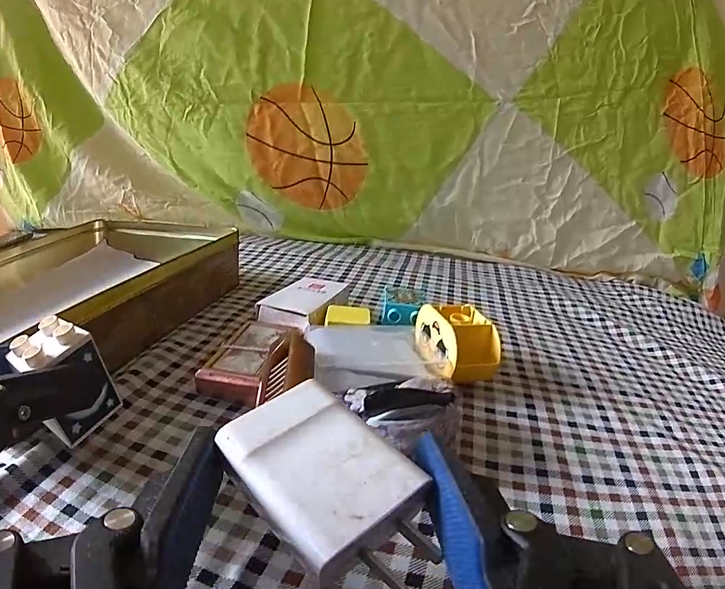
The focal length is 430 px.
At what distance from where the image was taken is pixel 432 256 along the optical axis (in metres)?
0.55

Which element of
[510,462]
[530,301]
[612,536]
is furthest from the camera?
[530,301]

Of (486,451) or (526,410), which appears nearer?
(486,451)

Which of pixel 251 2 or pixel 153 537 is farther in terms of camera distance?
pixel 251 2

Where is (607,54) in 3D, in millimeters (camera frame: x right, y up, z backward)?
(327, 317, -424)

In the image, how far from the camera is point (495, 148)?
484 millimetres

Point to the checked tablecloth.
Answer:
[625,403]

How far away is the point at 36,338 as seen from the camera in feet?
0.44

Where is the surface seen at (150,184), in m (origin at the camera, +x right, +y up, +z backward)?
(-0.305, 0.166, -0.553)

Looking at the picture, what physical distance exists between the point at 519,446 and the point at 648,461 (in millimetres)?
86

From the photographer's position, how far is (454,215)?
1.705 ft

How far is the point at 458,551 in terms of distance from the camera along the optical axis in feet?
0.25

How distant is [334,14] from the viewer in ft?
1.45

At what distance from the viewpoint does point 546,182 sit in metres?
0.49

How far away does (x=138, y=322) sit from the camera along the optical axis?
249mm

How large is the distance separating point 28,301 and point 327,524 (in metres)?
0.36

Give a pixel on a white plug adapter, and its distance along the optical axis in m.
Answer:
(324, 472), 0.095 m

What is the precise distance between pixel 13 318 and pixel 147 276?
0.15 meters

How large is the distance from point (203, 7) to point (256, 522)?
0.58m
